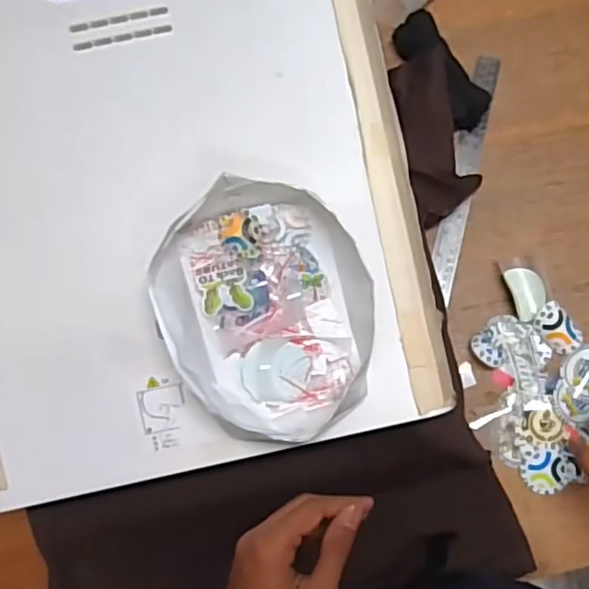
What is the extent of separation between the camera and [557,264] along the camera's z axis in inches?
26.88

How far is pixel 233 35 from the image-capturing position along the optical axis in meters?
0.600

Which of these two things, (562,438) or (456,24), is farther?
(456,24)

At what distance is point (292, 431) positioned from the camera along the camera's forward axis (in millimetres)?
482

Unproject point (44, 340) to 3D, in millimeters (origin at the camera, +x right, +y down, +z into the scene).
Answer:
(-208, 47, 588)

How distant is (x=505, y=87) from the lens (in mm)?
726

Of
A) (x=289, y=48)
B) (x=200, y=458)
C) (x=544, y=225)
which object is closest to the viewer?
(x=200, y=458)

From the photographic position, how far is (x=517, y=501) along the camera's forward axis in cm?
64.7

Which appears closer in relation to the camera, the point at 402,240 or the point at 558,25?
the point at 402,240

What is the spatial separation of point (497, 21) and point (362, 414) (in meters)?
0.481

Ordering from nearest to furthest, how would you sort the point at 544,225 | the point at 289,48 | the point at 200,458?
the point at 200,458, the point at 289,48, the point at 544,225

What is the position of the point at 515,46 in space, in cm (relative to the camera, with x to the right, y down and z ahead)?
(24.8, -26.4, 73.0)

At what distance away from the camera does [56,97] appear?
60.0 cm

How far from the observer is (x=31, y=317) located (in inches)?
23.15

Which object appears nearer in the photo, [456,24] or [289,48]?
[289,48]

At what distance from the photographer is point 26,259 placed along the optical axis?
23.31 inches

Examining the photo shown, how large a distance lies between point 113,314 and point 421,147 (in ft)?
1.128

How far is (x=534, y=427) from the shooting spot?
0.648 metres

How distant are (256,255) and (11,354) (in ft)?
0.747

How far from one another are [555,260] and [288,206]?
32.1 centimetres

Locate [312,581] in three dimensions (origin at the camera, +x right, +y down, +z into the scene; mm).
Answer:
(13, 197, 412)

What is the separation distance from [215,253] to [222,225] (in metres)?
0.023

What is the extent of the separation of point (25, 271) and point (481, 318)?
441 mm
